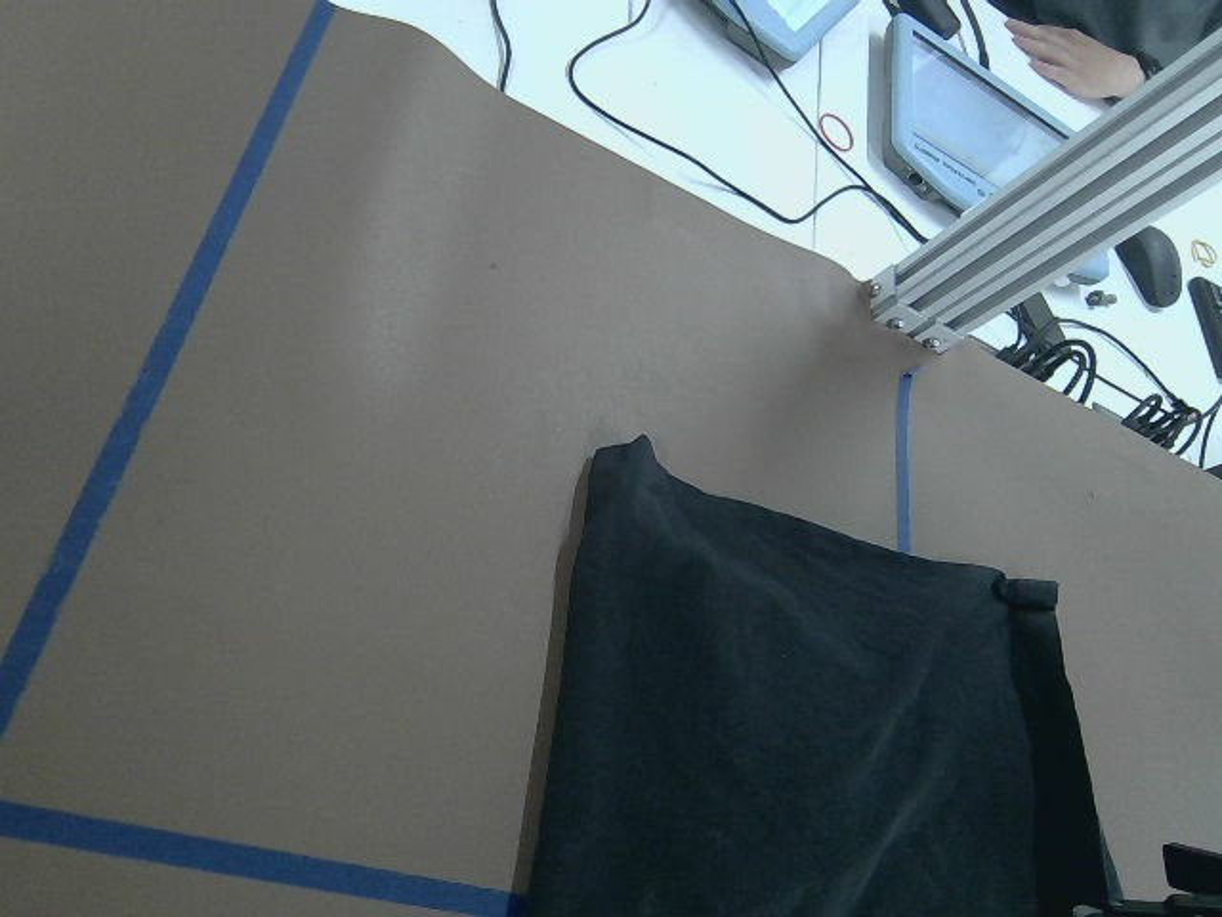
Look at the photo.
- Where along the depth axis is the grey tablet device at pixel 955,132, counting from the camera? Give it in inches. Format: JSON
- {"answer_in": 35.5}
